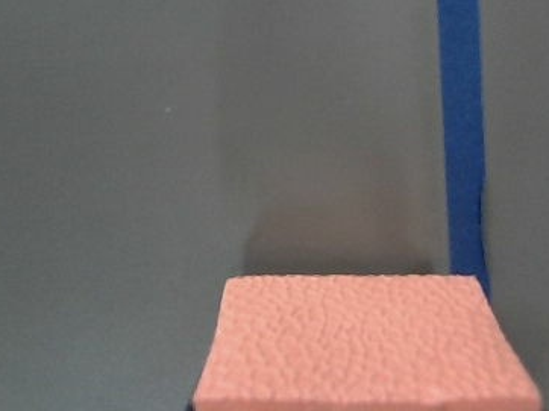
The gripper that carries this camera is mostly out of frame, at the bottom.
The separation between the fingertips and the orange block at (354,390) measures 35 mm.
